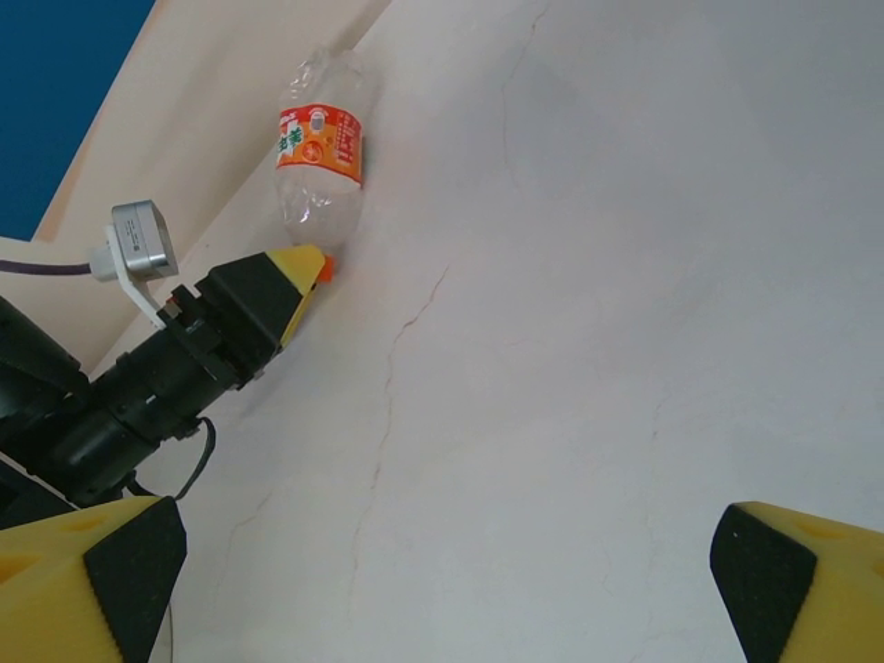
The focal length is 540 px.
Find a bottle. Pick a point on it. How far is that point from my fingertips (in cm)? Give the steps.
Where the fingertips would meet: pixel (446, 525), depth ≈ 9.4 cm
Bottle: pixel (326, 102), depth ≈ 39.2 cm
Forward = object depth - fingertip depth = 39.2 - 9.4 = 29.8 cm
Right of the fingertips ≈ -8.3 cm
Down from the fingertips ≈ -20.0 cm
Total distance = sqrt(forward^2 + right^2 + down^2) = sqrt(29.8^2 + (-8.3)^2 + (-20.0)^2) = 36.8 cm
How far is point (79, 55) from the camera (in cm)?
36.9
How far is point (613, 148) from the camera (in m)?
0.27
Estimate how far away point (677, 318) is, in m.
0.24
